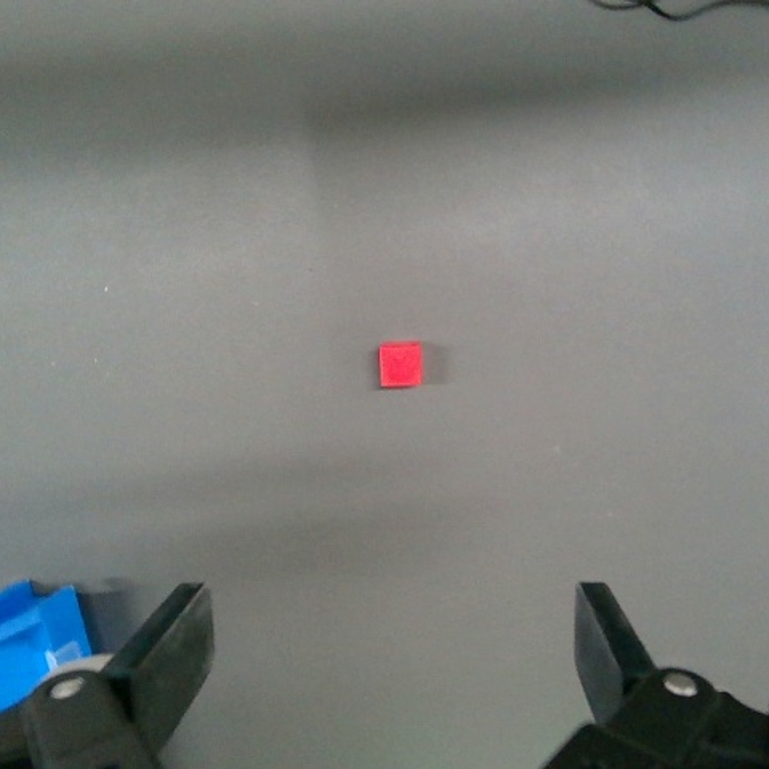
Would a ruler show the red cube as wider than 5 centimeters?
no
